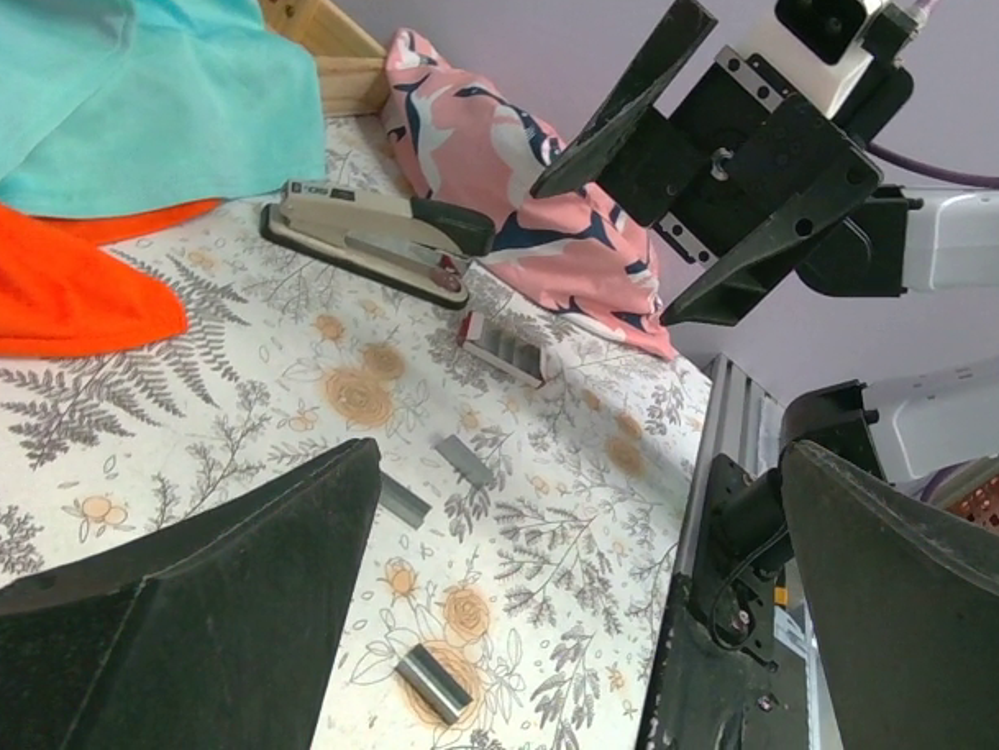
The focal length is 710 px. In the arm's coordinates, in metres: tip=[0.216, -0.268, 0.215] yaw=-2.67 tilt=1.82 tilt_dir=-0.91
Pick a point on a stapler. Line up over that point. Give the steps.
Stapler: at (387, 237)
Spot straight below the gripper: below the picture
Gap right in the picture ≈ -0.062 m
Gap up in the picture ≈ 0.355 m
Picture right, in the arm's axes = (cos(yaw), sin(yaw)) = (cos(-2.67), sin(-2.67)) = (-0.891, -0.454)
Picture up, in the arm's axes = (-sin(yaw), cos(yaw)) = (0.454, -0.891)
Move = gap right · picture right + gap up · picture up = -0.062 · (-0.891, -0.454) + 0.355 · (0.454, -0.891) = (0.216, -0.288) m
New position = tip + move = (0.216, -0.268) + (0.216, -0.288) = (0.432, -0.556) m
Length of the move = √(0.216² + (-0.288)²) = 0.360 m
Already lined up (within 0.02 m)? 0.360 ≥ 0.02, so no
